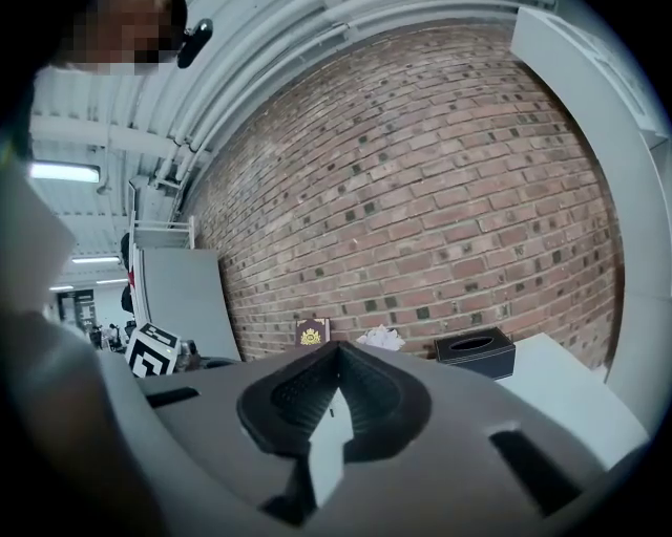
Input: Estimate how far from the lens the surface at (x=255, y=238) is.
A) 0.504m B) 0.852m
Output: B
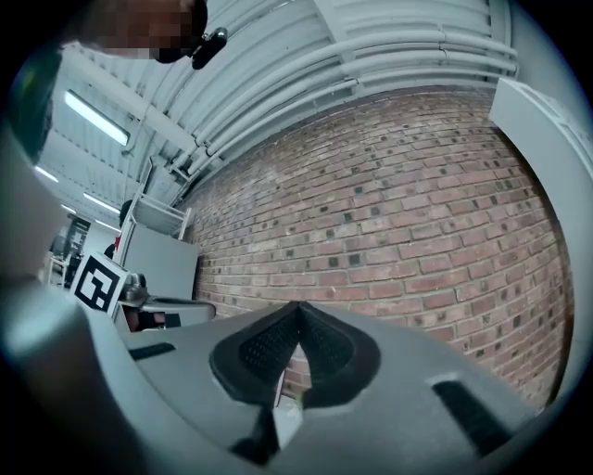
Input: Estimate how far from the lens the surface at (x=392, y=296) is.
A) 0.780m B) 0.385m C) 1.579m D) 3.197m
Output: B
